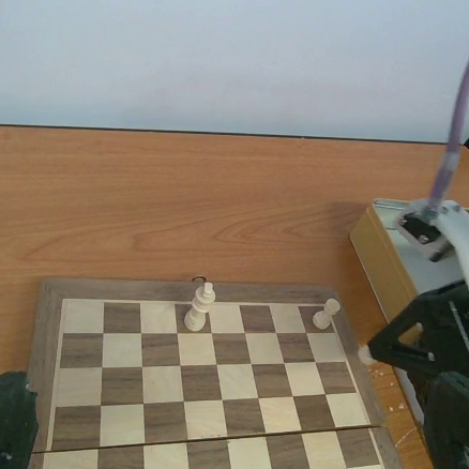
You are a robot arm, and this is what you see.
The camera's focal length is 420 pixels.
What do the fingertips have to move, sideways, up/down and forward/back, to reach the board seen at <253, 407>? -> right 1.9 cm, down 18.2 cm and forward 17.6 cm
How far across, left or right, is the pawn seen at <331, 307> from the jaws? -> right 9.3 cm
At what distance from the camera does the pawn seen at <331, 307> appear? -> about 38.2 cm
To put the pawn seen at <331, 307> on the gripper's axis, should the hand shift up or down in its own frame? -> down
